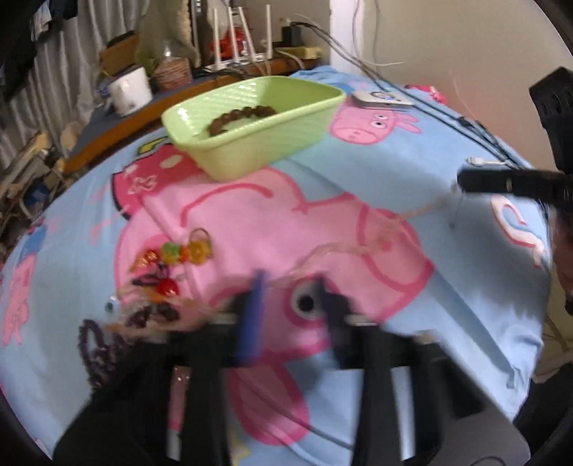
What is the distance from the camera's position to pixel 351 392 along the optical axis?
8.5 centimetres

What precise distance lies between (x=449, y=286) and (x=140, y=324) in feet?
0.663

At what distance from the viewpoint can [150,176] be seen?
215 millimetres

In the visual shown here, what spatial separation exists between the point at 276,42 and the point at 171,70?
0.313 meters

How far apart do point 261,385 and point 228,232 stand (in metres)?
0.104

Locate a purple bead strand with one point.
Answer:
(93, 340)

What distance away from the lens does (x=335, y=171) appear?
18.9 cm

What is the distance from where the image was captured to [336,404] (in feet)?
0.268

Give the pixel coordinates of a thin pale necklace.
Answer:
(357, 247)

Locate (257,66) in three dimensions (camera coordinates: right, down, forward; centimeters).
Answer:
(-7.6, -36.9, 40.8)

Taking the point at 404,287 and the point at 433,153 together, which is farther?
the point at 433,153

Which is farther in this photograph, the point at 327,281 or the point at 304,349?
the point at 327,281

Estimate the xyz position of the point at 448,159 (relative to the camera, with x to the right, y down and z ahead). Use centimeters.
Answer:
(18.6, -7.8, 20.2)

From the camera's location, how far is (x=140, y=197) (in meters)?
0.190

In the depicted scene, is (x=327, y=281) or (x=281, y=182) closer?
(x=327, y=281)

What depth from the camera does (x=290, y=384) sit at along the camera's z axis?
0.297 ft

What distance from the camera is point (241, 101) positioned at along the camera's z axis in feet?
0.901

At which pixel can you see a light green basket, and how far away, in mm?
[250,151], 170 mm

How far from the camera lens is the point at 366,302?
0.116 metres

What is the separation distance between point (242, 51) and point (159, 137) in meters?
0.350

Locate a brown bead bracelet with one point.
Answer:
(236, 116)

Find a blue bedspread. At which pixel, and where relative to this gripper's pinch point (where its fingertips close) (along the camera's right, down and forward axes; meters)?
(357, 161), offset (0.065, -0.097, 0.067)
